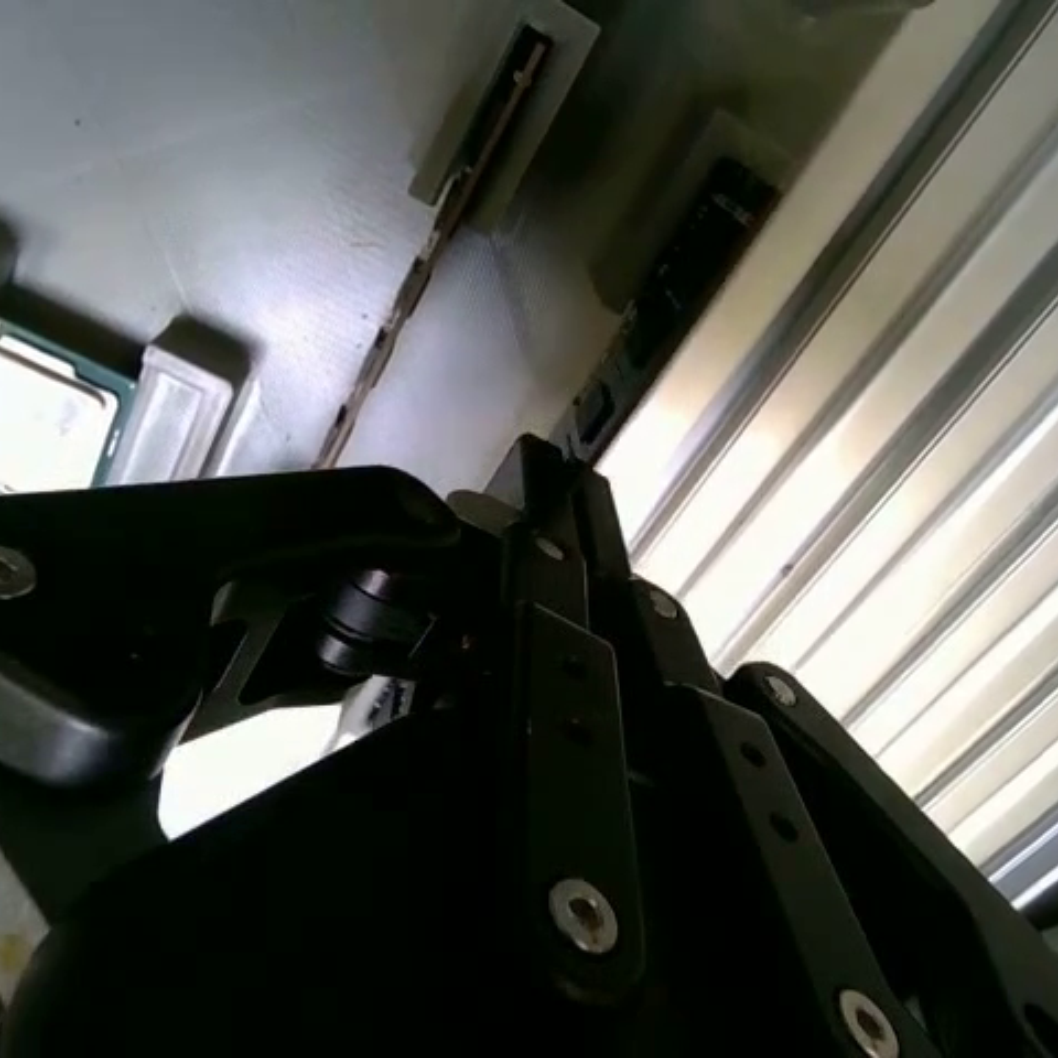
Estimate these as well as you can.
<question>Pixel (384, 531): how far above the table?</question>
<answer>0.079 metres</answer>
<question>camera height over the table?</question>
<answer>0.168 metres</answer>
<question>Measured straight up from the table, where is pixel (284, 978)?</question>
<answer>0.134 metres</answer>
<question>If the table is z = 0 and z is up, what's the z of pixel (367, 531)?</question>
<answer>0.080 metres</answer>
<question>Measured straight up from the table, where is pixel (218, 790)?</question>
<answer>0.000 metres</answer>
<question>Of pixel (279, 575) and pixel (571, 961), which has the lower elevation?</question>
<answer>pixel (279, 575)</answer>
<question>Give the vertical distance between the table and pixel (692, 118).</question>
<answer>0.000 metres</answer>
